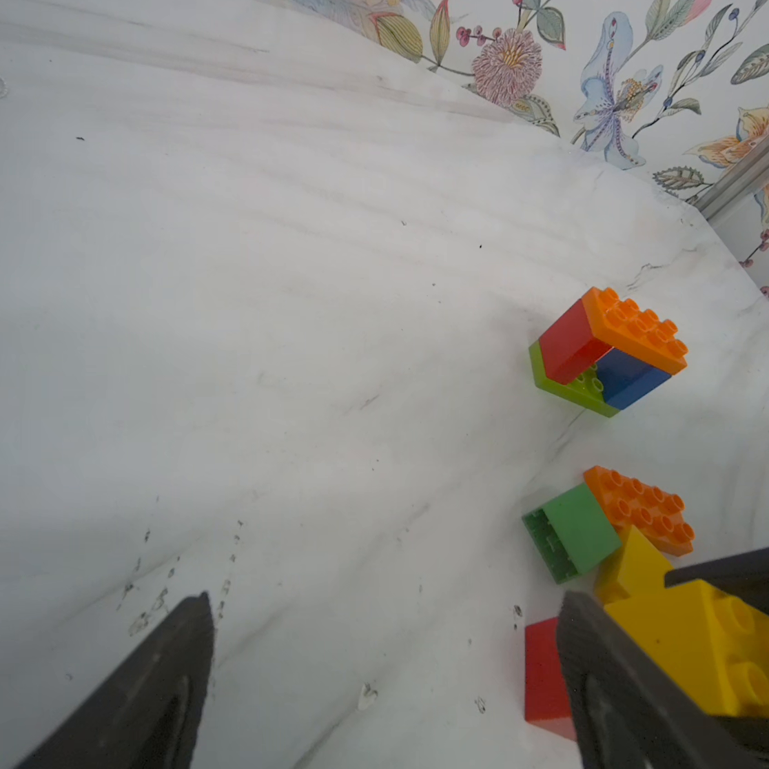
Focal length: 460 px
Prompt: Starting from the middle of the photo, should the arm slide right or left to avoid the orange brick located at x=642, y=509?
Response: left

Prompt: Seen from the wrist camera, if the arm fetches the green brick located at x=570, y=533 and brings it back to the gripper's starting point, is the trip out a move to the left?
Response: no

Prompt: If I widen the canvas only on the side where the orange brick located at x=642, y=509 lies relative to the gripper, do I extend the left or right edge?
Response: right

